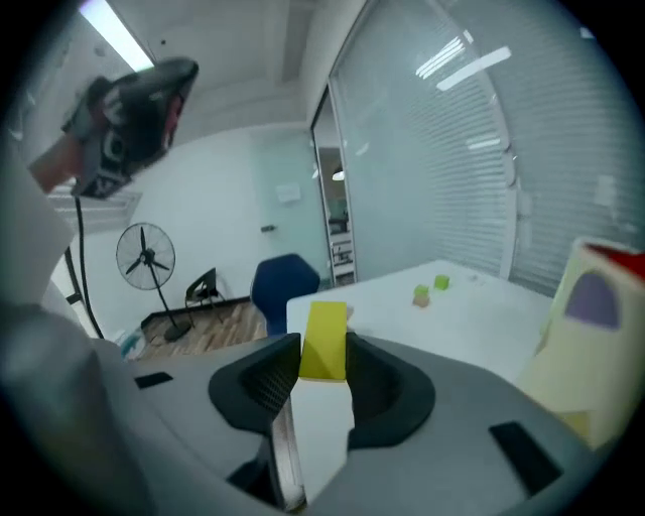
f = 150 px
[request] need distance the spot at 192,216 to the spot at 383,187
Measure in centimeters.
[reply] 232.5 cm
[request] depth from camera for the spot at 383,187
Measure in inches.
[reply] 32.4 in
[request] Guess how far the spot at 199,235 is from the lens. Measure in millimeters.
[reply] 1744 mm
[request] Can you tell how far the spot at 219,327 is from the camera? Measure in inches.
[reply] 61.7 in
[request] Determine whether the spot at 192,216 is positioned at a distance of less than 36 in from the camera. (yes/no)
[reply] no
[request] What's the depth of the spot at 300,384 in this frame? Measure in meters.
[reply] 0.184 m
